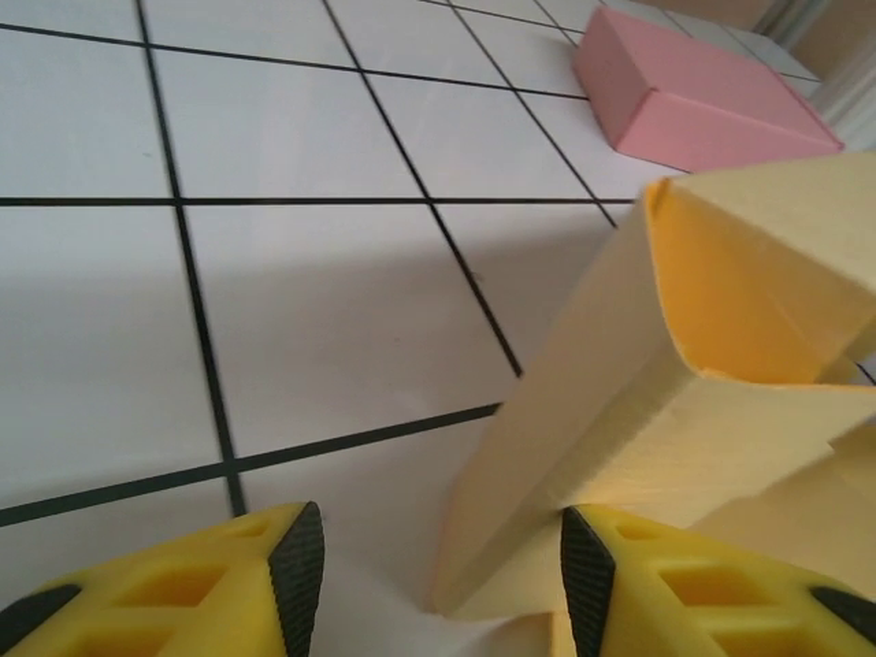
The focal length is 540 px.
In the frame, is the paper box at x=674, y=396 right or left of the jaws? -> Right.
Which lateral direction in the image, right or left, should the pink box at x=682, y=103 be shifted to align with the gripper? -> Left.
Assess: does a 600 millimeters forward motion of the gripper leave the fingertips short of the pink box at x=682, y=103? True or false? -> False.
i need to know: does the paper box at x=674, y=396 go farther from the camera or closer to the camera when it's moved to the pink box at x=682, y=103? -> Farther.
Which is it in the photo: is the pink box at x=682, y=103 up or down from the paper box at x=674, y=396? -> Up.
